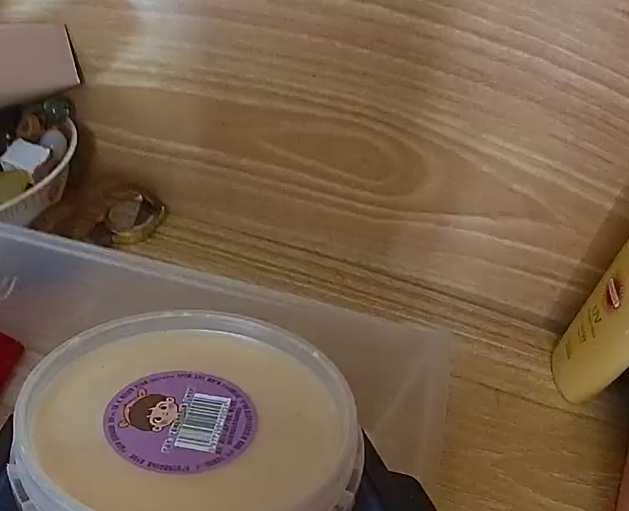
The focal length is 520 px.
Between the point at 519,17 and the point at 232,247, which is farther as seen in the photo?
the point at 232,247

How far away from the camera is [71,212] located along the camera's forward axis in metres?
0.245

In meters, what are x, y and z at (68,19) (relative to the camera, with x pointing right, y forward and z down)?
(-0.113, 0.216, -0.120)

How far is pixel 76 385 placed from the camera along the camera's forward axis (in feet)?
0.308

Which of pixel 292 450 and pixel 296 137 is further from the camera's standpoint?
pixel 296 137

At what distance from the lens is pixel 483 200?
0.778ft

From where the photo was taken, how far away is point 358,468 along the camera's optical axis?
91 mm

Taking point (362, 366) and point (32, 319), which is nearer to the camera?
point (362, 366)

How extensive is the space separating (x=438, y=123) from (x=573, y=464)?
16.7 centimetres

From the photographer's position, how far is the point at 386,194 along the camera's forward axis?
247 millimetres

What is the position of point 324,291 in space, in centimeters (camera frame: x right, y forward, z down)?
(0.5, 25.7, 1.8)

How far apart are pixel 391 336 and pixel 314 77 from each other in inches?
4.91

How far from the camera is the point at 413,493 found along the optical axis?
8.8cm

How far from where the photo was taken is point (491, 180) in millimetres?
229

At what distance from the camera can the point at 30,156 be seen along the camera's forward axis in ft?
0.668

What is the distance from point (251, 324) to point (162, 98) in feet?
0.537

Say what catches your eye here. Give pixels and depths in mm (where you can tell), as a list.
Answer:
- yellow bottle (626, 316)
- tub (185, 440): 87 mm
- clear bin (403, 361)

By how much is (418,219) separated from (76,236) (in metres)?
0.169
